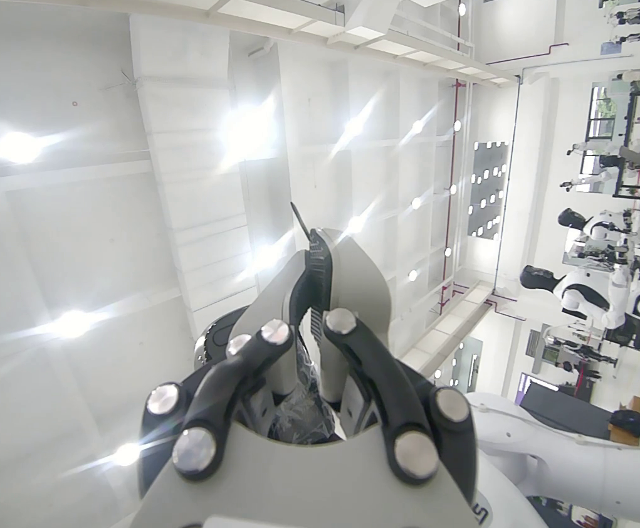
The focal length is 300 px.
Q: What depth would a depth sensor at the camera report for the surface at [10, 372]? A rough figure will do. Spell it out.
A: three hundred twenty-three centimetres
Q: i need the depth for the surface at [72, 220]
A rough figure will do. Spell it out.
A: three hundred forty-eight centimetres
Q: Tell me how far into the scene the surface at [97, 371] sits, measured from the camera. A rough figure will do. Spell it out.
A: three hundred ninety-five centimetres
Q: Camera-to-surface at [451, 261] range? A rough figure will do. Spell it out.
A: one thousand ninety-eight centimetres
Q: Please verify whether the lens is less than 200 centimetres from the surface at [210, 100].
A: no
Q: What's the spatial distance between the surface at [104, 117] and the surface at [10, 372]? A rough figure will do. Spell it out.
A: three hundred forty-four centimetres
